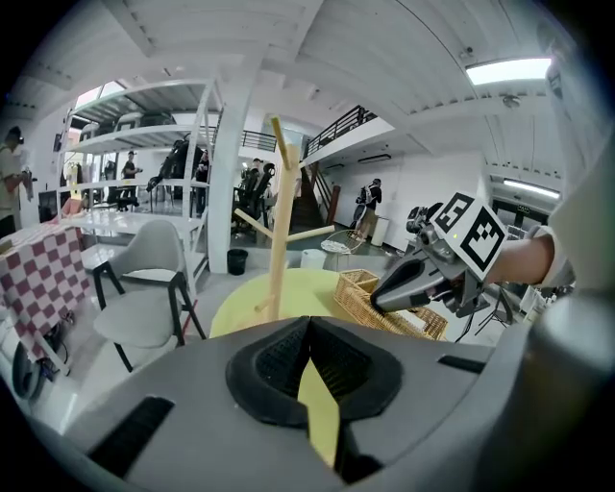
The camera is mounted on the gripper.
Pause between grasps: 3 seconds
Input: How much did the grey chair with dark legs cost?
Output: Can't tell from the photo.
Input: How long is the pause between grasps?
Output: 3 seconds
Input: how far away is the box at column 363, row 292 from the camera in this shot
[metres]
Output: The box at column 363, row 292 is at a depth of 0.34 meters.
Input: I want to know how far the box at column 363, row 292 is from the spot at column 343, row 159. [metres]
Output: The distance separating the box at column 363, row 292 and the spot at column 343, row 159 is roughly 5.44 meters.
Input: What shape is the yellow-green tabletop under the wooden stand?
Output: The tabletop is round.
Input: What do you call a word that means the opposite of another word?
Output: A word with the opposite meaning is called an antonym.
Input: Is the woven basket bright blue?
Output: No, it isn't.
